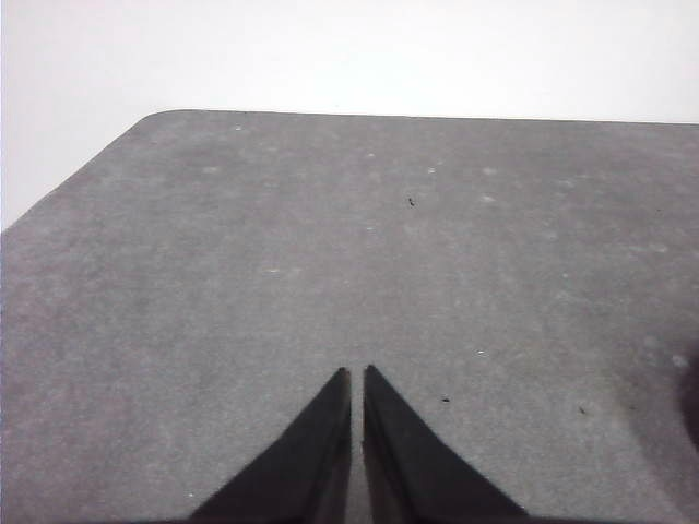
**12cm: is the spot at pixel (22, 412) farther than that from the camera? Return JSON.**
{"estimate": true}

**For the log: distance between the spot at pixel (607, 234) and the spot at pixel (399, 79) (cm)? Return JSON.**
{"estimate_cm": 36.9}

**Please report the distance between the lens and the spot at pixel (218, 477). Answer in cm. Return JSON.**
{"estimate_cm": 23.1}

